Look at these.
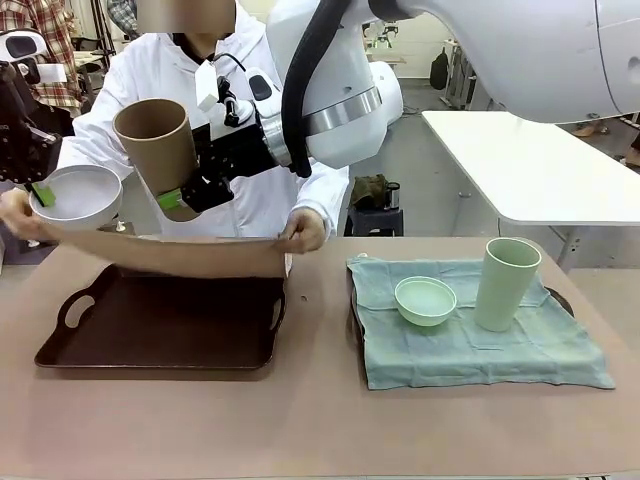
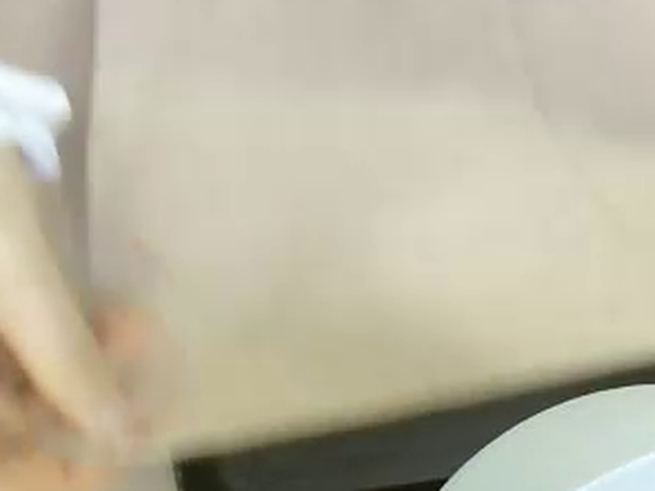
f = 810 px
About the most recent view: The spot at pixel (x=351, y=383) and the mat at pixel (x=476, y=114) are 6 inches apart.
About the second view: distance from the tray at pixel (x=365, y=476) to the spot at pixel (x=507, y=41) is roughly 10 inches
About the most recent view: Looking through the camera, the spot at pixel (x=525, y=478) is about 5 inches away.
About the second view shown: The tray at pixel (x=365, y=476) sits 17 inches from the camera.
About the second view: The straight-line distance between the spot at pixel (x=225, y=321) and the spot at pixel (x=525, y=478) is 12 inches.
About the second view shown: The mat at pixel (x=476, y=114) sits 17 inches from the camera.
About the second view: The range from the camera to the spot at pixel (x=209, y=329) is 16 inches.
